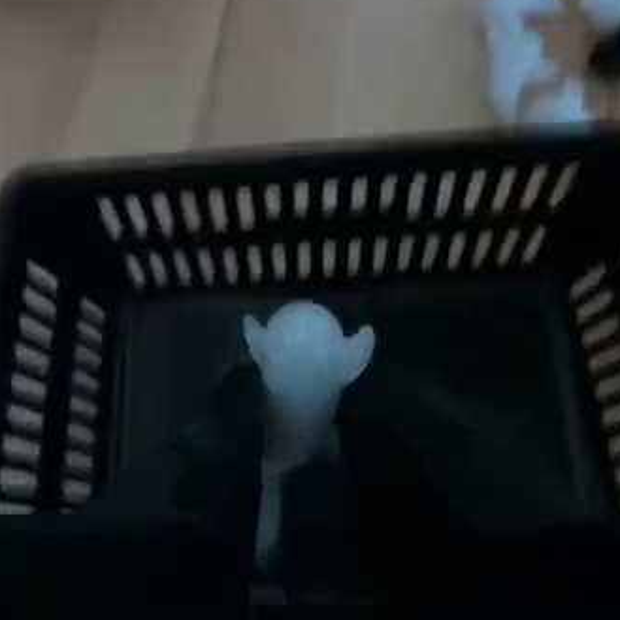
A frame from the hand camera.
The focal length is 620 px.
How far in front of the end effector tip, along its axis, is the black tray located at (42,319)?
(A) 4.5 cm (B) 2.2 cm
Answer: A
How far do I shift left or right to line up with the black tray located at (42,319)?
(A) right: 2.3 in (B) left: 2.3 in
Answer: B
